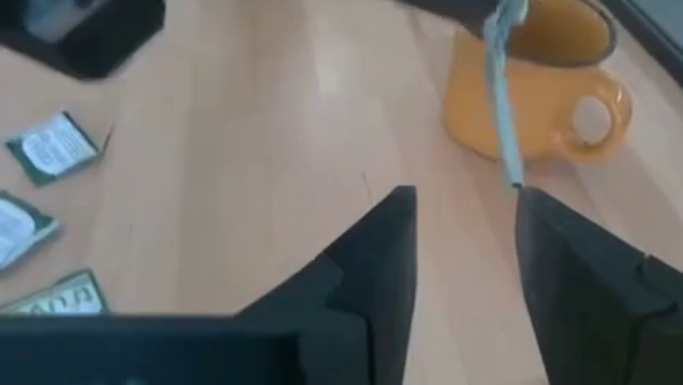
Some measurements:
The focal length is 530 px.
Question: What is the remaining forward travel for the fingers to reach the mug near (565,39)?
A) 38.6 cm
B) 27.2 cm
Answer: B) 27.2 cm

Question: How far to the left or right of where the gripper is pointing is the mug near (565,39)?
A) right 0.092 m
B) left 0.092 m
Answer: A) right 0.092 m

